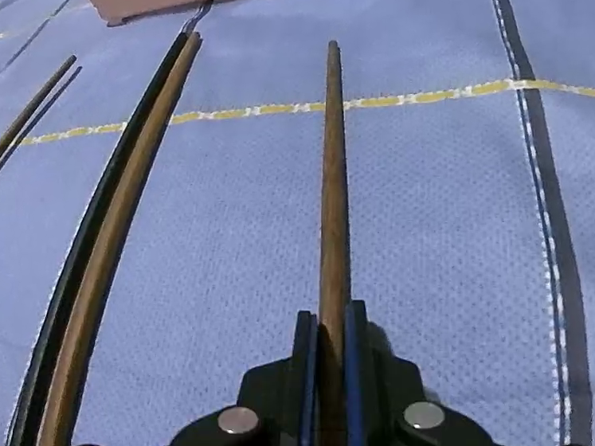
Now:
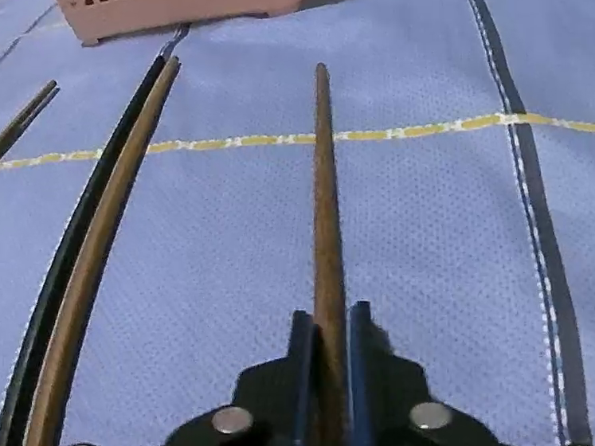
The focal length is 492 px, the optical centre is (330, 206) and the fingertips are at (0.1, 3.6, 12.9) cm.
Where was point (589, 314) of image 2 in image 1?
[592, 269]
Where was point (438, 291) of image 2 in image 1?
[444, 244]
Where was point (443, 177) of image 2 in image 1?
[450, 139]
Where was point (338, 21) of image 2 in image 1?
out of view
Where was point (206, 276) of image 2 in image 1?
[224, 232]
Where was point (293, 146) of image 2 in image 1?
[308, 113]
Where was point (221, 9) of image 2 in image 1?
out of view
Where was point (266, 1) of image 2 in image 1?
out of view
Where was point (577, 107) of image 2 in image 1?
[587, 73]
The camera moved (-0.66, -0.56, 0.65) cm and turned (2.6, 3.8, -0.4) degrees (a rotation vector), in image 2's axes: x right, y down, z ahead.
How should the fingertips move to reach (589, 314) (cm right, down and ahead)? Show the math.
Same point in image 1: (592, 269)
Lens distortion: too large to triangulate
Estimated depth ≈ 11.6 cm
Right of the camera ≈ 6.9 cm
Down from the camera ≈ 2.9 cm
From the fingertips = (right, down, depth) − fingertips = (6.9, 2.9, 11.6) − (0.1, 3.6, 12.9) = (6.8, -0.7, -1.3) cm
Between the fingers? no
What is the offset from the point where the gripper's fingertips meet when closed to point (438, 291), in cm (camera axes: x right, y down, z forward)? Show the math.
Same point in image 1: (444, 244)
Lens distortion: small
Corrected for the turn = (444, 244) rotated by (-2.6, -3.8, 0.4) degrees = (410, 267)
Shift in x = 410 − 438 = -28 px
Pixels from centre = 410 − 330 = 80 px
Depth = (focal length × move right − pixels from centre × move ahead) / shift = (492 × (-0.66) − 80 × 0.65) / (-28) = (-324.72 − 52) / (-28) = -376.72 / (-28) = 13.5 cm
Right of the camera ≈ 3.1 cm
Down from the camera ≈ 2.4 cm
From the fingertips = (right, down, depth) − fingertips = (3.1, 2.4, 13.5) − (0.1, 3.6, 12.9) = (3.0, -1.2, 0.6) cm
Between the fingers? maybe
